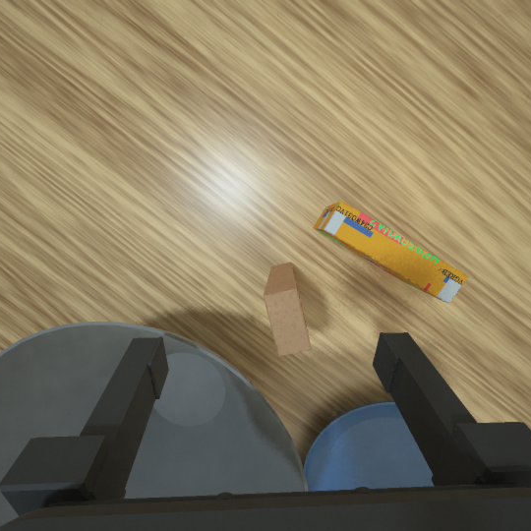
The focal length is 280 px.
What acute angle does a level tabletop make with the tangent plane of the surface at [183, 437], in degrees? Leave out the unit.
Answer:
55
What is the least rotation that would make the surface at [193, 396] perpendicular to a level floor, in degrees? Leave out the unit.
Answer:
90
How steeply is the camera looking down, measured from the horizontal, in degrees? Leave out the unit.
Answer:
81
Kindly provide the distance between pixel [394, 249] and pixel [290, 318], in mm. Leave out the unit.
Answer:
87
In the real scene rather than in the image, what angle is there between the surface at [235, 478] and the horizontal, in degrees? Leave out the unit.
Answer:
57
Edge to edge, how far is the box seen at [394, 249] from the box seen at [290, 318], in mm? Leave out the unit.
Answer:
37
